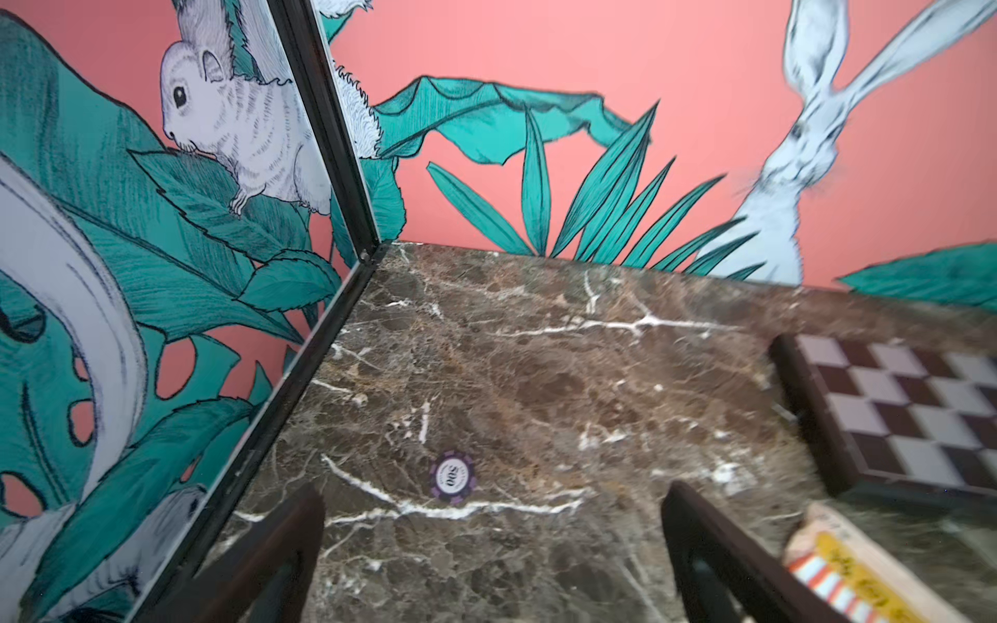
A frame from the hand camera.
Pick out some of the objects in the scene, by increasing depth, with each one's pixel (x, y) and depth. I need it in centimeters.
striped popcorn box: [849, 571]; 25.0 cm
purple poker chip: [453, 478]; 29.8 cm

